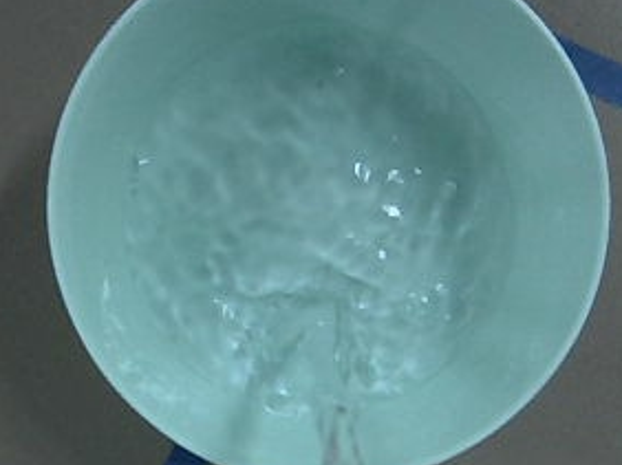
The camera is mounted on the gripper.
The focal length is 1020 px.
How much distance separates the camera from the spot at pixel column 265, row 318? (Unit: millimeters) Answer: 251
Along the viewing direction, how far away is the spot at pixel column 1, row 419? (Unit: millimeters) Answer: 258
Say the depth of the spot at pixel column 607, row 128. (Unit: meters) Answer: 0.268
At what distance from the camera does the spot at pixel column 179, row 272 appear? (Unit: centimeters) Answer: 24.9
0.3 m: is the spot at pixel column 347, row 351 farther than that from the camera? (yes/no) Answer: no
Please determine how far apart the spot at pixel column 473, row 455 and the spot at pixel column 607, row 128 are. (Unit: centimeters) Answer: 8.9
